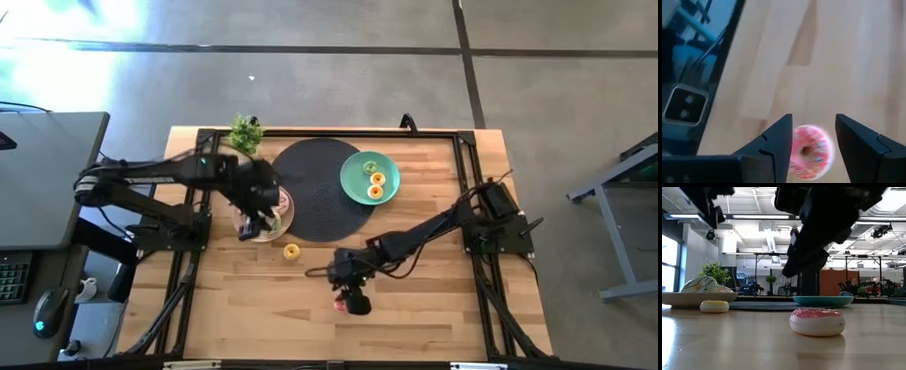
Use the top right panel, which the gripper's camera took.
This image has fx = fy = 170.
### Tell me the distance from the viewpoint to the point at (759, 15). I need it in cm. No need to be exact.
25 centimetres

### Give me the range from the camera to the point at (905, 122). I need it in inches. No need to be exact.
5 inches

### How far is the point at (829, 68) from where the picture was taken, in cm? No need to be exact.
18 centimetres

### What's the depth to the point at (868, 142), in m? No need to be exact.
0.06 metres

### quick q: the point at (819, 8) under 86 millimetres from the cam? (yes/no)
no

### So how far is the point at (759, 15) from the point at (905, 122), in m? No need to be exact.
0.23 metres

